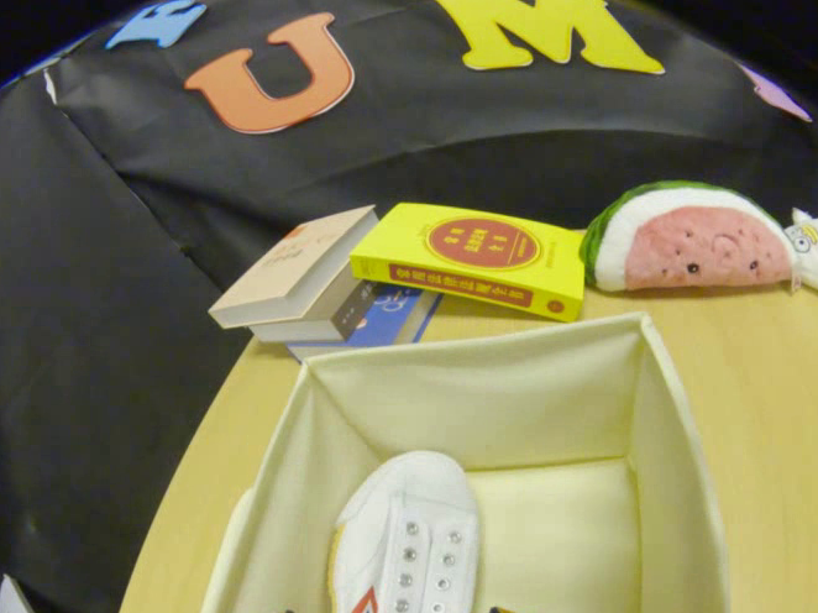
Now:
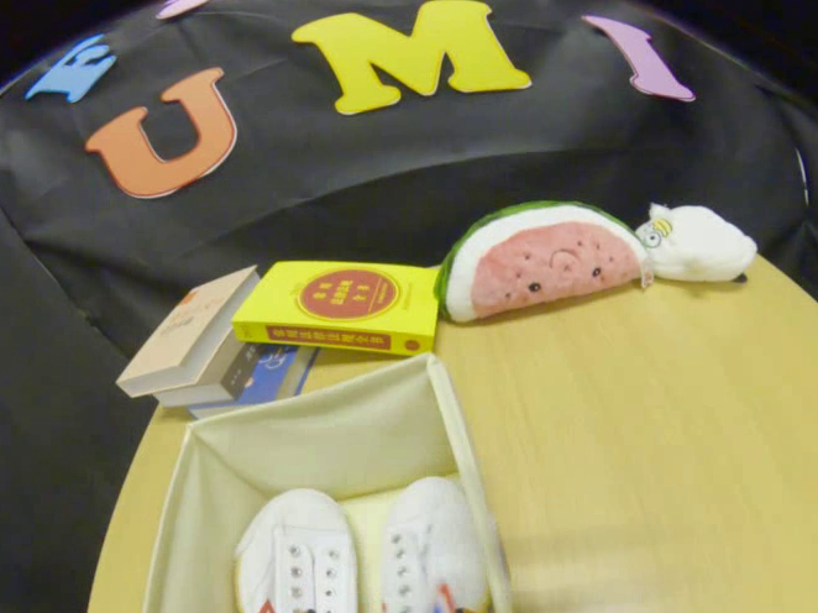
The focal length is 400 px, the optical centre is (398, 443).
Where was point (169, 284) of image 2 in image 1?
[273, 221]
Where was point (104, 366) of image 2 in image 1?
[194, 297]
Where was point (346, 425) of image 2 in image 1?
[512, 383]
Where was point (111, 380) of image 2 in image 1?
[203, 308]
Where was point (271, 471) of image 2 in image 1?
[395, 427]
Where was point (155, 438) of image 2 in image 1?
[244, 375]
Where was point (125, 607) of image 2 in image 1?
[179, 559]
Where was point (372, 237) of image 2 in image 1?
[504, 192]
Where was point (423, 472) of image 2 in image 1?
[586, 451]
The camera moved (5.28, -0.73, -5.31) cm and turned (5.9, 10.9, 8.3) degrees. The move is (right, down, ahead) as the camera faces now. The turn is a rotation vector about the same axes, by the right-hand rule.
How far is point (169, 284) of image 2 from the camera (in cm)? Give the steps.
Same point in image 1: (273, 221)
Lens distortion: too large to triangulate
Estimated depth: about 71.6 cm
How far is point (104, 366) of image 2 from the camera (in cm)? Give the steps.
Same point in image 1: (194, 297)
Lens distortion: too large to triangulate
Estimated depth: about 77.3 cm
